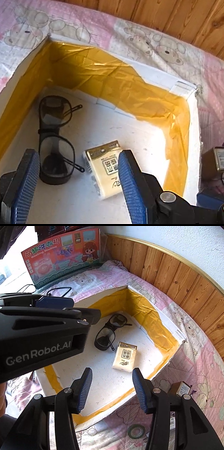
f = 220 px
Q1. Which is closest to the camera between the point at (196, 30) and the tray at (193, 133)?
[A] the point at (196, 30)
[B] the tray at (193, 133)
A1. B

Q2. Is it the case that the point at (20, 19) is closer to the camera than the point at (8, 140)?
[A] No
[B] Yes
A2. A

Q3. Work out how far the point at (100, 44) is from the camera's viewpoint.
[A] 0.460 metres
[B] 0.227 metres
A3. A

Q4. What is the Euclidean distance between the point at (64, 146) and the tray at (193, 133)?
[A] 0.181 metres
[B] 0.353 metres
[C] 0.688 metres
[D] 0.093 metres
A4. A

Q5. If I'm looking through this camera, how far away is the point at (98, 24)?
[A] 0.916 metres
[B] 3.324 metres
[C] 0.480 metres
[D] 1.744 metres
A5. C

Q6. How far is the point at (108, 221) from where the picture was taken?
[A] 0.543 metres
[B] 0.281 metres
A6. B

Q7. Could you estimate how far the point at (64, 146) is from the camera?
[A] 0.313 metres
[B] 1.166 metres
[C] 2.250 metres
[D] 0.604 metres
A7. A

